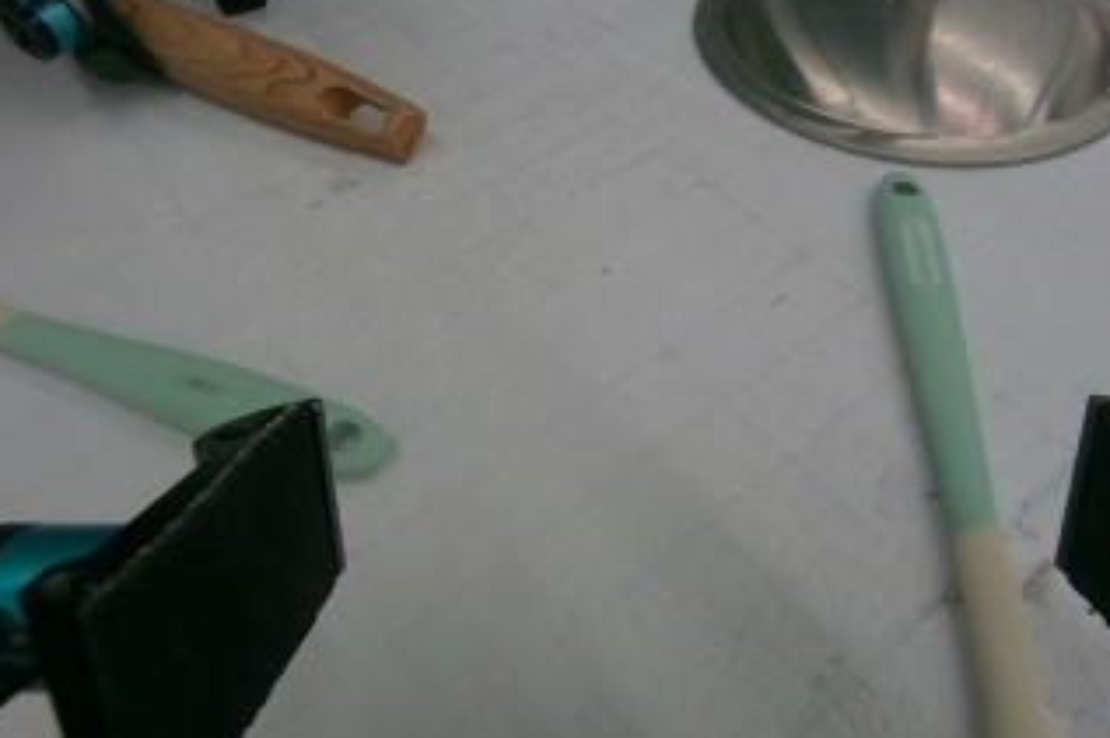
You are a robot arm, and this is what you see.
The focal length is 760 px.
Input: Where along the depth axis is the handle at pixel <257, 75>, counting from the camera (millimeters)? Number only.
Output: 224
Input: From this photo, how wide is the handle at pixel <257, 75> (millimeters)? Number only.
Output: 23
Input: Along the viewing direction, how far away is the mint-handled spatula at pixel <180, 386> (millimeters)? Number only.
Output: 166
